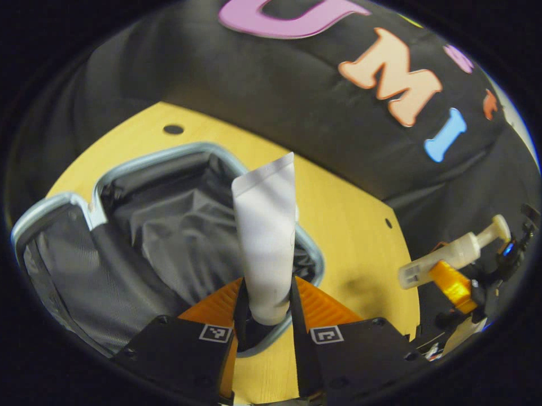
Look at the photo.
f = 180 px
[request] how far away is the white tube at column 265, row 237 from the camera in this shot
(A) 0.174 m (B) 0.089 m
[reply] B
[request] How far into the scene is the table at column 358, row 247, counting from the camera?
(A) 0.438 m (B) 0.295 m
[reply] A
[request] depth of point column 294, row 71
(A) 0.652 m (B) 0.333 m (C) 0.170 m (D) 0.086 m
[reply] B
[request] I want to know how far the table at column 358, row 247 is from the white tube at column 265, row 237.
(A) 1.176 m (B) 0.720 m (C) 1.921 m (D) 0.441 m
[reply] D
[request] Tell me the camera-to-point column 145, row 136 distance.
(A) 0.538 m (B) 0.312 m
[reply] B
